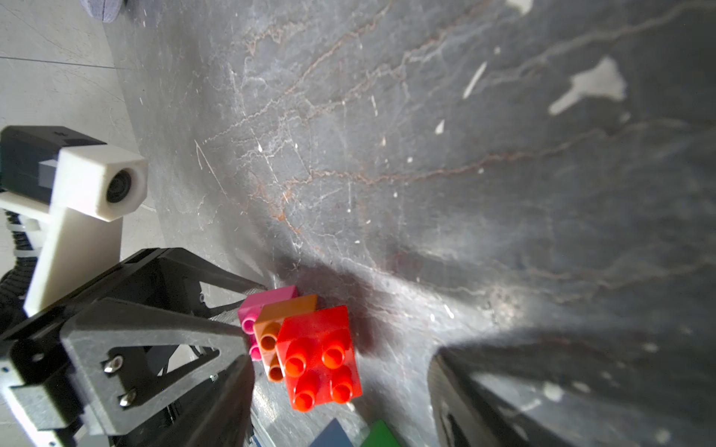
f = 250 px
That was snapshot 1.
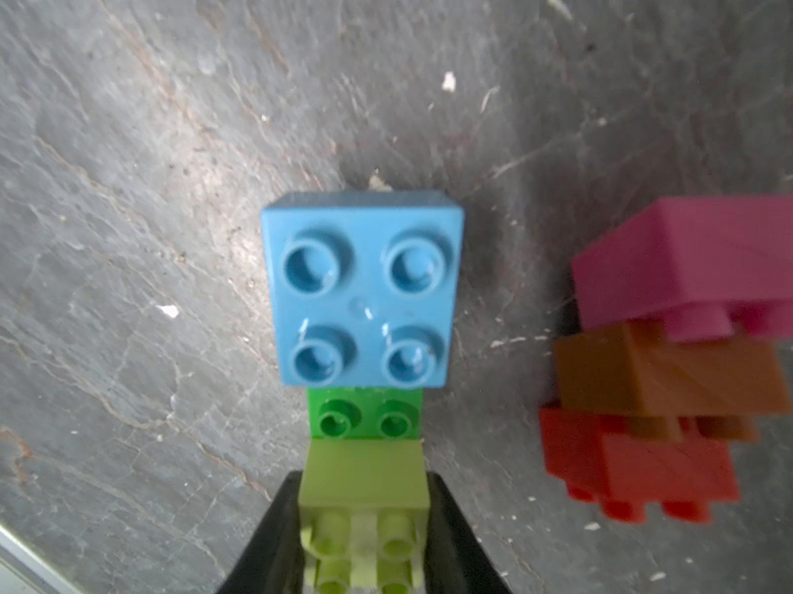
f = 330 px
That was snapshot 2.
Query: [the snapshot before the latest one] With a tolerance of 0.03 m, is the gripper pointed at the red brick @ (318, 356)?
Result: Yes.
